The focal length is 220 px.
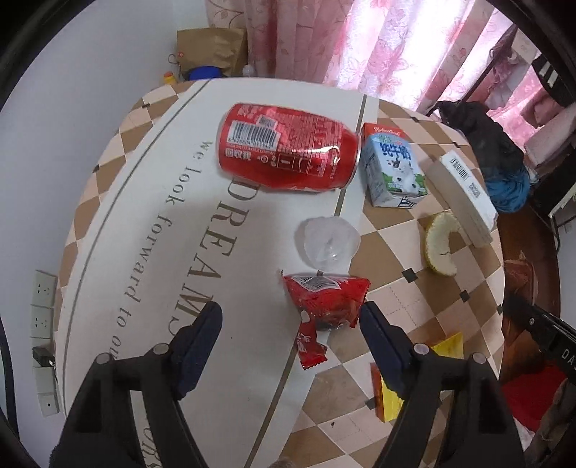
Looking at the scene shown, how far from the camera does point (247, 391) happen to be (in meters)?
0.142

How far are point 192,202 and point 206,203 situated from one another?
0.57 inches

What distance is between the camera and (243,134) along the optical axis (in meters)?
0.142

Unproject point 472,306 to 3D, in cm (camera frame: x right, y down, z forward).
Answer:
(20.2, 6.8, 17.2)

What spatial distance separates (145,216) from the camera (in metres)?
0.177

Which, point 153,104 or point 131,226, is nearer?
point 131,226

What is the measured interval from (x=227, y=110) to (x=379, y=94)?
773mm

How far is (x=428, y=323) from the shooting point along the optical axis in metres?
0.166

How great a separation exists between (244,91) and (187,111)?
80 millimetres

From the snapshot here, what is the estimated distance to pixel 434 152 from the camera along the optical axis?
0.760 ft

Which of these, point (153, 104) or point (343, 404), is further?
point (153, 104)

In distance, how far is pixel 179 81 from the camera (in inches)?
25.57

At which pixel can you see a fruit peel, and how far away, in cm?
(440, 248), 18.2 cm

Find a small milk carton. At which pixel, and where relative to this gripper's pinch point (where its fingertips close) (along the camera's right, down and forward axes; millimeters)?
[392,166], offset (94, -105, 43)

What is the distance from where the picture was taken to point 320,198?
0.194 m

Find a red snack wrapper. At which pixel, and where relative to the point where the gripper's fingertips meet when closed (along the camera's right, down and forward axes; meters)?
[325, 300], offset (0.023, 0.000, 0.003)

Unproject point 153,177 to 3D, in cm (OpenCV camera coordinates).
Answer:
(-14.0, -6.9, 19.0)

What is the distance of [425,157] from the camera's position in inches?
8.87

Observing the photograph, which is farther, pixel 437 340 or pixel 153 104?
pixel 153 104

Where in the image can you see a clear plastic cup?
(329, 243)

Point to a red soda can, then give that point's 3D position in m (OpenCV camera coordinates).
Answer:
(288, 146), at (0.000, -0.069, 0.144)

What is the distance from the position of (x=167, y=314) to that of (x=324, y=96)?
30.5cm
